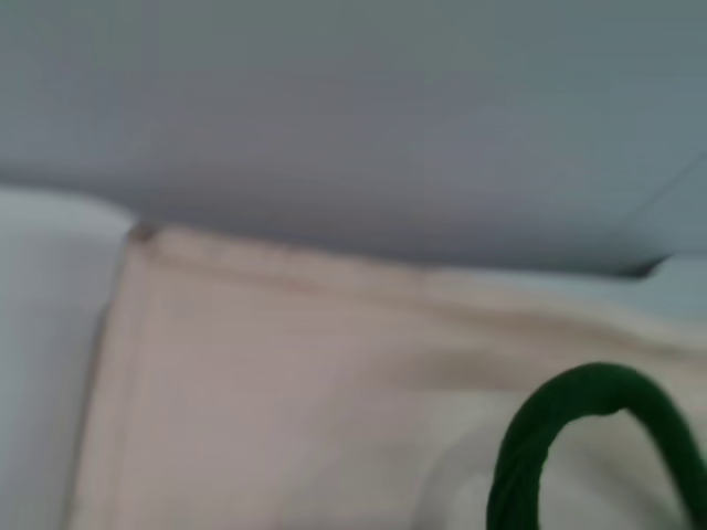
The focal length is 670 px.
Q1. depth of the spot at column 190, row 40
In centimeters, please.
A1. The camera is 27.6 centimeters from the spot at column 190, row 40.

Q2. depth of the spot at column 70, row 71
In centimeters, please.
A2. The camera is 28.8 centimeters from the spot at column 70, row 71.

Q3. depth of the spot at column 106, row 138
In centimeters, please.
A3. The camera is 32.7 centimeters from the spot at column 106, row 138.

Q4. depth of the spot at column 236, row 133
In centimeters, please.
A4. The camera is 32.7 centimeters from the spot at column 236, row 133.

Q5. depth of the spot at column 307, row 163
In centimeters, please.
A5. The camera is 35.2 centimeters from the spot at column 307, row 163.

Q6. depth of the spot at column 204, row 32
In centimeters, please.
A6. The camera is 27.3 centimeters from the spot at column 204, row 32.

